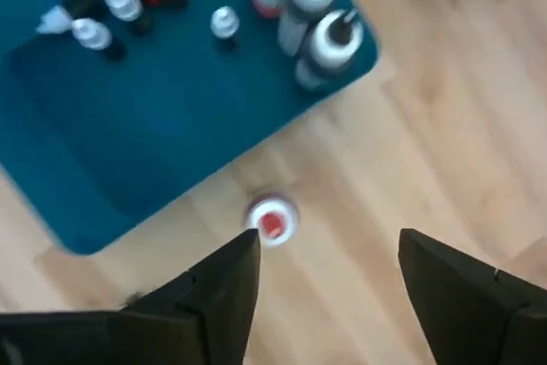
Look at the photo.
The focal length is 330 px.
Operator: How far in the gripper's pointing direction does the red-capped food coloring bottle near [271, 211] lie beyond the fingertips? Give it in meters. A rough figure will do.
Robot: roughly 0.16m
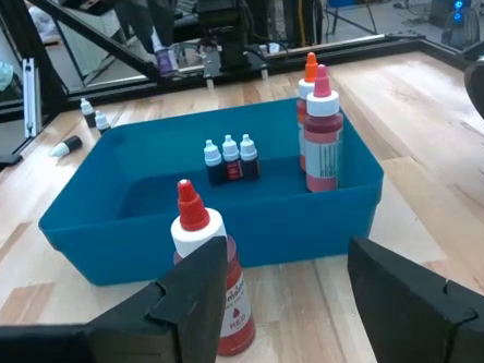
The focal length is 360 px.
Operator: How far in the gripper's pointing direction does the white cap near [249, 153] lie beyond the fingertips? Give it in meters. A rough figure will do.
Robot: roughly 0.26m
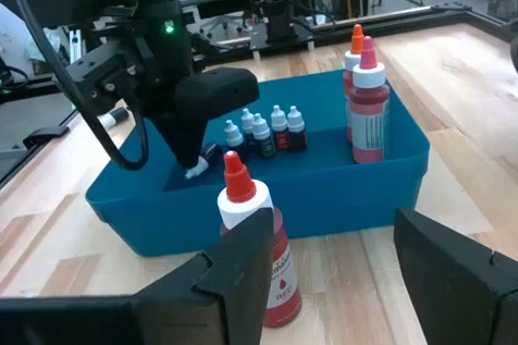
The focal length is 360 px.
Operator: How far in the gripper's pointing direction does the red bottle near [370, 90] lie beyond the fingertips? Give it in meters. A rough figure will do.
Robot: roughly 0.21m
